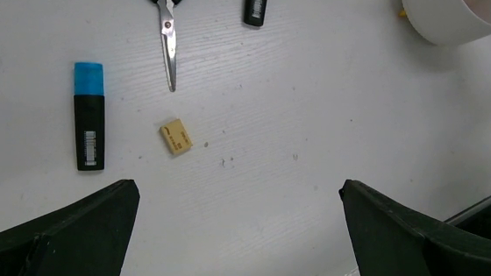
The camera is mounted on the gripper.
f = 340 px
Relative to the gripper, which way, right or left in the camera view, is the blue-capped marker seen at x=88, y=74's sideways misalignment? left
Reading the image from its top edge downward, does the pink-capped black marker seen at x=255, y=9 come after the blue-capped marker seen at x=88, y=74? no
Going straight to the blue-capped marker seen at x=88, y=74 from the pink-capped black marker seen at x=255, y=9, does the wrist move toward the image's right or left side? left
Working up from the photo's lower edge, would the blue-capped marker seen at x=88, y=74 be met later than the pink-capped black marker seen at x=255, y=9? no
